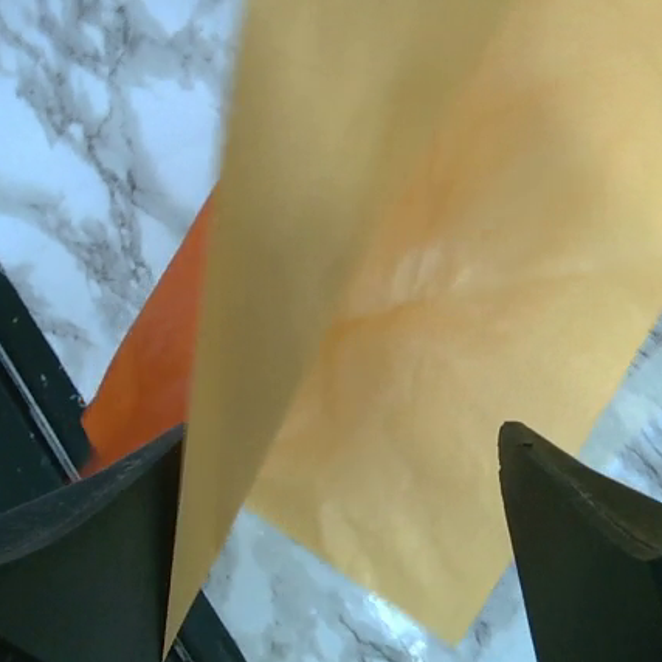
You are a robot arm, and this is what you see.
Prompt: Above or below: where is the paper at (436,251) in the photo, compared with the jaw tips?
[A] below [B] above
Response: B

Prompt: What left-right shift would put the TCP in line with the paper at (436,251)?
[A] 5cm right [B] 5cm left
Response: A

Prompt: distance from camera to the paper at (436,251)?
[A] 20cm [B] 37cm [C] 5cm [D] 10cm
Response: B

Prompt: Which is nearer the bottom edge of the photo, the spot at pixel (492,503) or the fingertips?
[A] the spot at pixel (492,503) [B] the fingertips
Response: A

